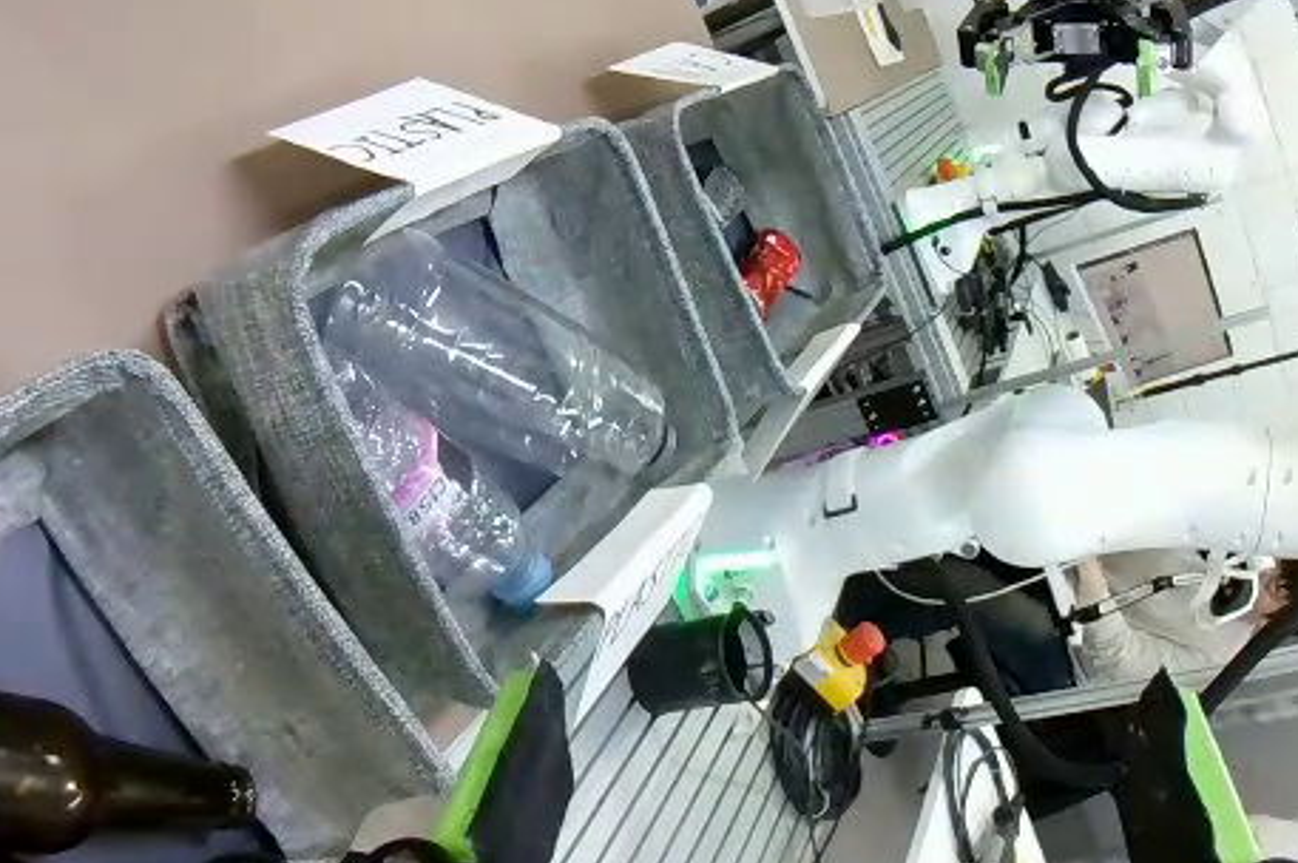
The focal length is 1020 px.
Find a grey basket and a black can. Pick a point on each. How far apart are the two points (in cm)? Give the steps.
Grey basket: pixel (773, 134), depth ≈ 87.8 cm
Black can: pixel (697, 665), depth ≈ 85.9 cm
Offset in the image plane ≈ 47.1 cm
Depth offset = 87.8 - 85.9 = 1.9 cm
Straight-line distance = √(offset in the image plane² + depth offset²) = √(47.1² + 1.9²) = 47.1 cm
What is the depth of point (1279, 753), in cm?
304.0
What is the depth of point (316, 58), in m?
0.525
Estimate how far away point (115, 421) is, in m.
0.304
